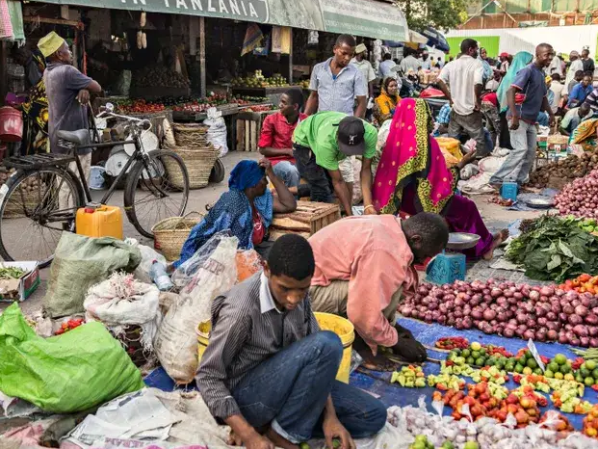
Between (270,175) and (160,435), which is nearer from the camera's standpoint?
(160,435)

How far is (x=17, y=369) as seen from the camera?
3172 mm

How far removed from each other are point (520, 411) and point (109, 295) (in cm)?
234

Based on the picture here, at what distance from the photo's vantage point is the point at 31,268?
5024 mm

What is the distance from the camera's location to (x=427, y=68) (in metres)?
26.3

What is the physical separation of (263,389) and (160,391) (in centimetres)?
79

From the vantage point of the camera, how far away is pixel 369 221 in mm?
3771

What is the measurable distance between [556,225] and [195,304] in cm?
393

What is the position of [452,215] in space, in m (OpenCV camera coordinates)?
(1.44, -0.09, 6.46)

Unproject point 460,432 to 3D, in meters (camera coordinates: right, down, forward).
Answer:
(0.76, 0.98, 3.29)

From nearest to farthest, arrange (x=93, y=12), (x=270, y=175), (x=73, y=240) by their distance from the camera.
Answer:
(x=73, y=240) → (x=270, y=175) → (x=93, y=12)

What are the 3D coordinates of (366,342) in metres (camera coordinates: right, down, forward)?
(0.38, 0.67, 3.91)

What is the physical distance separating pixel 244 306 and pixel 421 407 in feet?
4.23

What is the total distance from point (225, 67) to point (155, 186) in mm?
10848

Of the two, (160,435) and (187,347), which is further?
(187,347)

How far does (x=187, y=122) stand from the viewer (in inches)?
435

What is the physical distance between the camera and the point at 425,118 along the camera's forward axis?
20.4 ft

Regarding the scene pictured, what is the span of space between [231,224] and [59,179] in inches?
69.3

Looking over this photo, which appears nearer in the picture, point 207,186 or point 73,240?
point 73,240

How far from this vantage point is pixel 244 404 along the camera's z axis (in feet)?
9.67

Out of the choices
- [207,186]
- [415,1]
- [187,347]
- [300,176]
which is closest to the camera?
[187,347]

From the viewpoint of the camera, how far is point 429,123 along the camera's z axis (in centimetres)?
630

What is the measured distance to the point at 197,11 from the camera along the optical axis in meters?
10.3
